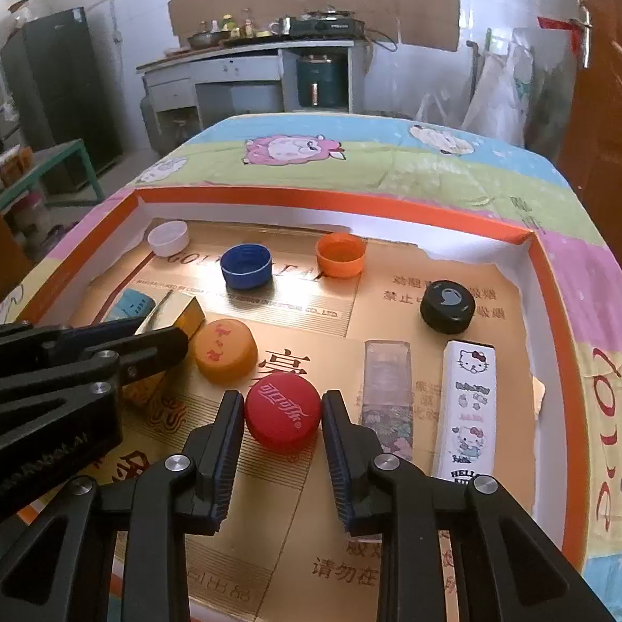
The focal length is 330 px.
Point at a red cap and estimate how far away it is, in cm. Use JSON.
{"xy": [283, 414], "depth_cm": 11.5}
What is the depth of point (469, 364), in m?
0.13
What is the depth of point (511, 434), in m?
0.11
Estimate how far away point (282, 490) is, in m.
0.12
